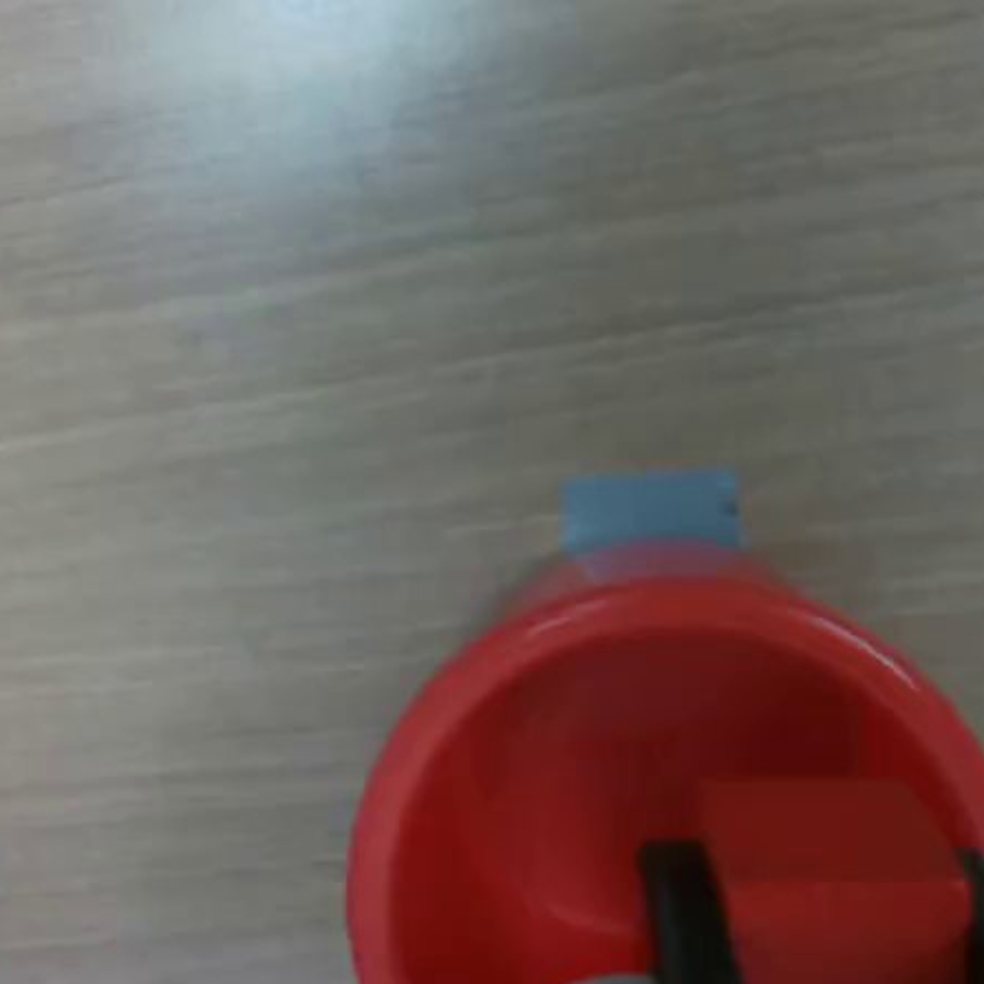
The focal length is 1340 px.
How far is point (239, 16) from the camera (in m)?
0.25
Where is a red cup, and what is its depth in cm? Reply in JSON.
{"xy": [660, 669], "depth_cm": 25.9}
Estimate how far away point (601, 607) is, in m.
0.19
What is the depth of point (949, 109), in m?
0.25
